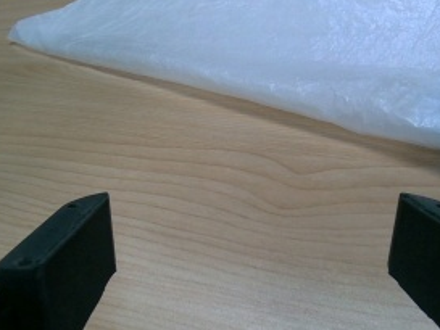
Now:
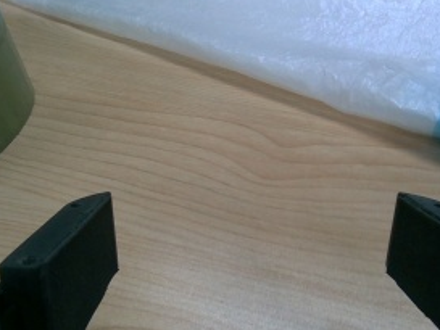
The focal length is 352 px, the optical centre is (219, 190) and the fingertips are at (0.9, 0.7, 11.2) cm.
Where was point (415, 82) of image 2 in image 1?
[429, 98]
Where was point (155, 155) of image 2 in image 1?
[174, 191]
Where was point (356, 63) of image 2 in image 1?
[367, 83]
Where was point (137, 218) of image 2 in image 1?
[159, 256]
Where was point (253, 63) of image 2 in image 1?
[265, 91]
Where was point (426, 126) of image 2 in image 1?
out of view
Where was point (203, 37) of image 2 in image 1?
[215, 69]
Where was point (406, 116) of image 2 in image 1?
[423, 134]
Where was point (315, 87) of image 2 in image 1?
[327, 111]
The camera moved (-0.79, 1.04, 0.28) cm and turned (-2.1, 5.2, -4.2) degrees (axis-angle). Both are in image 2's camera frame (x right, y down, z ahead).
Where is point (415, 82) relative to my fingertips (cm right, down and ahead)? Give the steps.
Match in image 1: (429, 98)
Lens distortion: small
Without the rotation = (429, 98) rotated by (2.1, -5.2, 4.2) degrees = (396, 103)
Shift in y = 103 − 82 = 21 px
Pixels from centre = 103 − 190 = -87 px
Depth = (focal length × move down − pixels from centre × move ahead) ÷ shift = (352 × 1.04 − (-87) × 0.28) ÷ 21 = (366.08 − (-24.36)) ÷ 21 = 390.44 ÷ 21 = 18.6 cm
Right of the camera = (x − centre x) × depth ÷ focal length = (415 − 219) × 18.6 ÷ 352 = 10.4 cm
Down from the camera = (y − centre y) × depth ÷ focal length = (82 − 190) × 18.6 ÷ 352 = -5.7 cm
From the fingertips = (right, down, depth) − fingertips = (10.4, -5.7, 18.6) − (0.9, 0.7, 11.2) = (9.5, -6.4, 7.4) cm
Between the fingers? no
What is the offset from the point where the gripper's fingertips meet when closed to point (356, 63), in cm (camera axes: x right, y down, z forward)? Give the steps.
Match in image 1: (367, 83)
Lens distortion: small
Without the rotation = (367, 83) rotated by (2.1, -5.2, 4.2) degrees = (340, 82)
Shift in y = 82 − 63 = 19 px
Pixels from centre = 82 − 190 = -108 px
Depth = (focal length × move down − pixels from centre × move ahead) ÷ shift = (352 × 1.04 − (-108) × 0.28) ÷ 19 = (366.08 − (-30.24)) ÷ 19 = 396.32 ÷ 19 = 20.9 cm
Right of the camera = (x − centre x) × depth ÷ focal length = (356 − 219) × 20.9 ÷ 352 = 8.1 cm
Down from the camera = (y − centre y) × depth ÷ focal length = (63 − 190) × 20.9 ÷ 352 = -7.5 cm
From the fingertips = (right, down, depth) − fingertips = (8.1, -7.5, 20.9) − (0.9, 0.7, 11.2) = (7.2, -8.2, 9.7) cm
Between the fingers? no
